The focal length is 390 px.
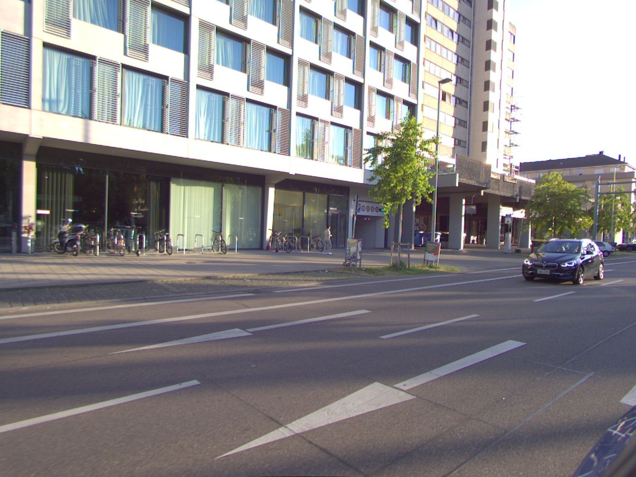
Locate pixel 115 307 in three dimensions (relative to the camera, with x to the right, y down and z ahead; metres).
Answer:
(-4.11, 1.34, 7.88)

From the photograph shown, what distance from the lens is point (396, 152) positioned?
54.1 feet

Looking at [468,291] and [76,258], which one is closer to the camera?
[468,291]

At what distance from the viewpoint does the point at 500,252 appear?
31430 mm

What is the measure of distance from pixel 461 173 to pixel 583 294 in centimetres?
1748

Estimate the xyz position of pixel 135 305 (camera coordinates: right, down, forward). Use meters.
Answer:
(-3.80, 1.34, 8.09)

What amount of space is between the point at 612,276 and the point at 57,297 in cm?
1918

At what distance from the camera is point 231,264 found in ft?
49.2

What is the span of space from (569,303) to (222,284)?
881 cm

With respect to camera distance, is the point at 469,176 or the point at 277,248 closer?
the point at 277,248

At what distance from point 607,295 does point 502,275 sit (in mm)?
5460

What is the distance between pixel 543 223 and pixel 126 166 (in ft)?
100

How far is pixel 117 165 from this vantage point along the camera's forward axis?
1742cm

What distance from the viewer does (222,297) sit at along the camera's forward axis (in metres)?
9.35

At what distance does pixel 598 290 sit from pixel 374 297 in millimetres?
7208

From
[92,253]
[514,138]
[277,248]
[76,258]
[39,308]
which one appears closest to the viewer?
[39,308]

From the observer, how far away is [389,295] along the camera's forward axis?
402 inches

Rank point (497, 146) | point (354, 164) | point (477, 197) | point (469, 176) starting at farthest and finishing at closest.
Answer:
point (497, 146)
point (477, 197)
point (469, 176)
point (354, 164)

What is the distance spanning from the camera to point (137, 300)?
8.60 m

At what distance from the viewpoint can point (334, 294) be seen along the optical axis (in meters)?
10.2

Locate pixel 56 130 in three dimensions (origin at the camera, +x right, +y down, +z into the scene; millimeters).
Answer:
(-9482, -3749, 13923)

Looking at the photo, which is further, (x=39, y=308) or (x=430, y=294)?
(x=430, y=294)

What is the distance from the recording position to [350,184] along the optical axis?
2711 centimetres
